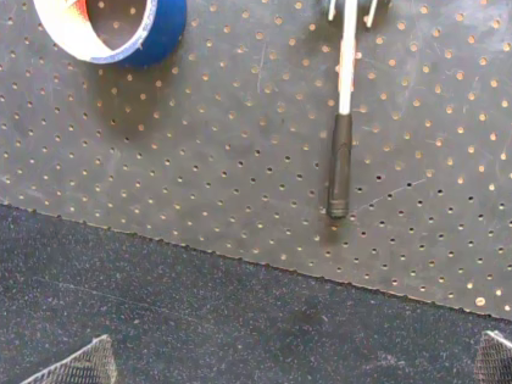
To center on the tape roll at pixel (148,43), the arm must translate left.
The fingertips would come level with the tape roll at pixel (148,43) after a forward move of 23.7 cm.
